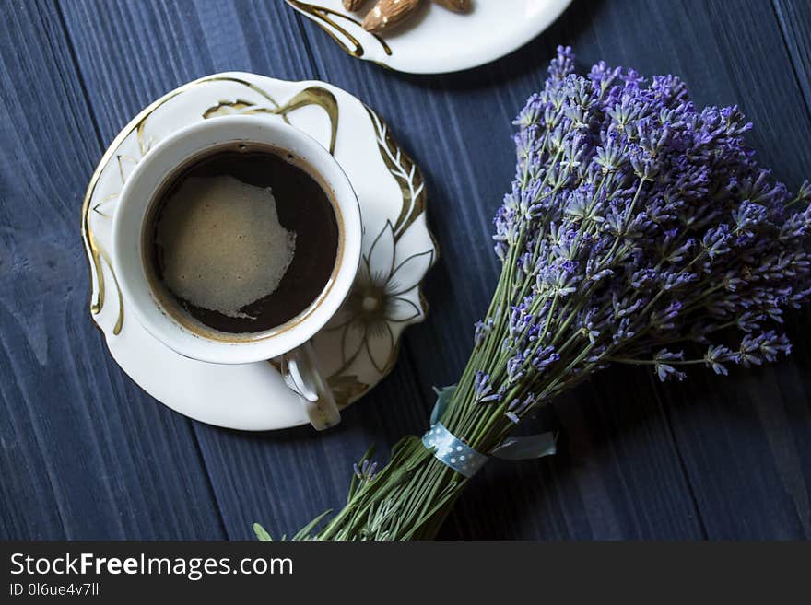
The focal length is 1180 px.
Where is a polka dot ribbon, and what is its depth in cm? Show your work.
Location: (470, 455)
Edge pixels: (423, 435), (553, 453)
Span in pixels = √((553 − 423)² + (453 − 435)²) = 131 px
True span ≈ 5.0 cm
Distance from the camera = focal length × true span ÷ span in pixels = 1180 × 5.0 ÷ 131 = 45.0 cm
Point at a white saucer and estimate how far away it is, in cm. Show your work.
Location: (372, 287)
Edge pixels: (187, 414), (356, 99)
Span in pixels = √((356 − 187)² + (414 − 99)²) = 357 px
True span ≈ 13.8 cm
Distance from the camera = focal length × true span ÷ span in pixels = 1180 × 13.8 ÷ 357 = 45.6 cm
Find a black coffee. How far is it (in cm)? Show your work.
Location: (241, 238)
Edge pixels: (147, 266), (334, 211)
Span in pixels = √((334 − 147)² + (266 − 211)²) = 195 px
True span ≈ 7.4 cm
Distance from the camera = focal length × true span ÷ span in pixels = 1180 × 7.4 ÷ 195 = 44.8 cm
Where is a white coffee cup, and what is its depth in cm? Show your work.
Location: (256, 343)
Edge pixels: (176, 133), (325, 425)
Span in pixels = √((325 − 176)² + (425 − 133)²) = 328 px
True span ≈ 11.8 cm
Distance from the camera = focal length × true span ÷ span in pixels = 1180 × 11.8 ÷ 328 = 42.5 cm
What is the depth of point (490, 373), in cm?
43.9
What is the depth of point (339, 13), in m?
0.469
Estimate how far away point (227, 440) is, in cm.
48.2
